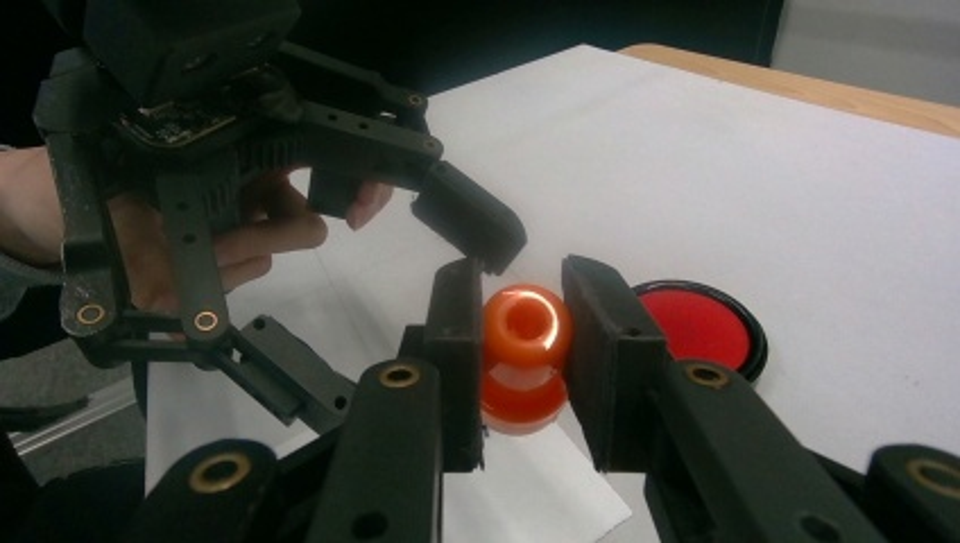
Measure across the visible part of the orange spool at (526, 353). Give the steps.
Physical span ≈ 2.9 cm
Opposite edges: (524, 433), (529, 286)
Span in the image = √((529 − 524)² + (433 − 286)²) = 147 px
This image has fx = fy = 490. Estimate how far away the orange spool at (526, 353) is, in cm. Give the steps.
Depth = focal length × physical span ÷ span in the image = 490 × 2.9 ÷ 147 = 9.7 cm
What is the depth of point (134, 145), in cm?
12.3
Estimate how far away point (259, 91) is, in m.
0.139
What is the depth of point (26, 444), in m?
1.071
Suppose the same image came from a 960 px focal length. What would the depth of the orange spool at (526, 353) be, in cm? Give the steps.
Depth = focal length × physical span ÷ span in the image = 960 × 2.9 ÷ 147 = 18.9 cm
